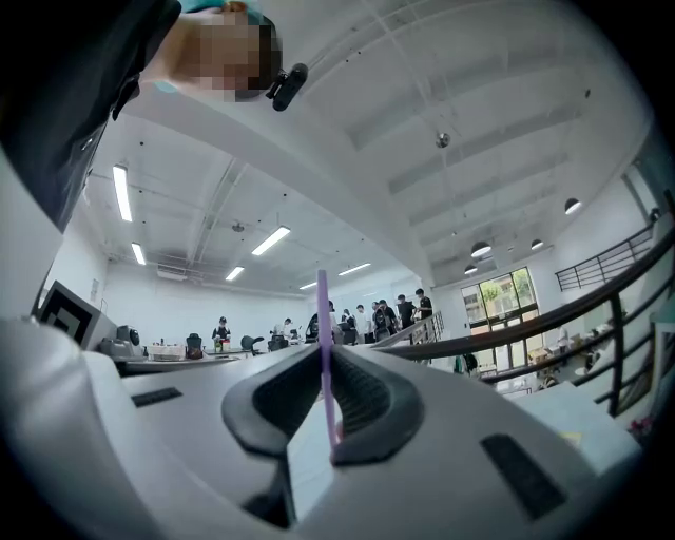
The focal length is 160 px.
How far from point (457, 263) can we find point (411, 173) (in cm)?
446.3

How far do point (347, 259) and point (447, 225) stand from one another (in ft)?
11.637

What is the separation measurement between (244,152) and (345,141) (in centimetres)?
164.5

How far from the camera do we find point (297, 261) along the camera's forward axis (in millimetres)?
5497

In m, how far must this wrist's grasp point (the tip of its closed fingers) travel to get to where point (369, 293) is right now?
5.503

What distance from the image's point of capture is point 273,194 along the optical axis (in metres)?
2.682

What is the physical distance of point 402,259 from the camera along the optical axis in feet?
9.278

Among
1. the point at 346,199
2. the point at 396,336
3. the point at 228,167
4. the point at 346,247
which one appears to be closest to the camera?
the point at 346,199

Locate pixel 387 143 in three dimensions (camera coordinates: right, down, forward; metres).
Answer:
(0.869, -1.957, 2.030)

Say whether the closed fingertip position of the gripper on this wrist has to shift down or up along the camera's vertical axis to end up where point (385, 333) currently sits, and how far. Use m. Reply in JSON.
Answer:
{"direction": "down", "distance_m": 1.163}

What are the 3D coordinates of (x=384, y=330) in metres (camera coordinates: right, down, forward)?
(1.006, 1.165, 2.855)

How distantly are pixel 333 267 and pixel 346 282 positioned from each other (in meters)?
0.758

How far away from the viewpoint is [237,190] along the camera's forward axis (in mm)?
2394

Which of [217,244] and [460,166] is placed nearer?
[460,166]

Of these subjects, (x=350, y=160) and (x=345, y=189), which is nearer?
(x=345, y=189)

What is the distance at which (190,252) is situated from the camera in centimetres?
352.6

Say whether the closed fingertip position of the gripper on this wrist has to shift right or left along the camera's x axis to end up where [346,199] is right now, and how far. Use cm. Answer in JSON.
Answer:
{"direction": "right", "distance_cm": 12.7}

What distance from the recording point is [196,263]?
4122 millimetres

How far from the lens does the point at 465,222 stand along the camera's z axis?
3.925 meters

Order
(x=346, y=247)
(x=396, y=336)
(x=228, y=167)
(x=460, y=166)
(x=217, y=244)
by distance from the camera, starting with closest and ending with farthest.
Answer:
(x=396, y=336), (x=228, y=167), (x=460, y=166), (x=217, y=244), (x=346, y=247)

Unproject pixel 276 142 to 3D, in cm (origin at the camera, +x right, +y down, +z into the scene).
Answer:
(-30.3, -70.3, 72.2)

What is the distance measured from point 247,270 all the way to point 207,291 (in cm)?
153.8

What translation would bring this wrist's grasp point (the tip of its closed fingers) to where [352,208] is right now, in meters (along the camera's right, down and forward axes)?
(0.193, -0.595, 1.240)

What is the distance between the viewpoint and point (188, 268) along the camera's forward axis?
387.7 cm

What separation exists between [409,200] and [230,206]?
382.4 cm

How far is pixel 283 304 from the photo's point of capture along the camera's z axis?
604.3cm

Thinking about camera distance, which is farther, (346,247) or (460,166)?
(346,247)
